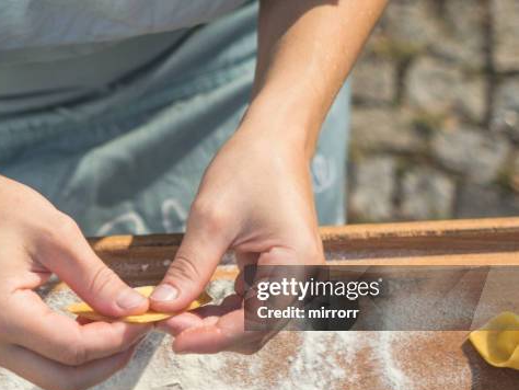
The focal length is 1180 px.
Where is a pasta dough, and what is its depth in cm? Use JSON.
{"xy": [135, 319], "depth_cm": 73.3}
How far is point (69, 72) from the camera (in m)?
0.886
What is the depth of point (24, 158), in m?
0.923
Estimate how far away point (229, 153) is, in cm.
76.4
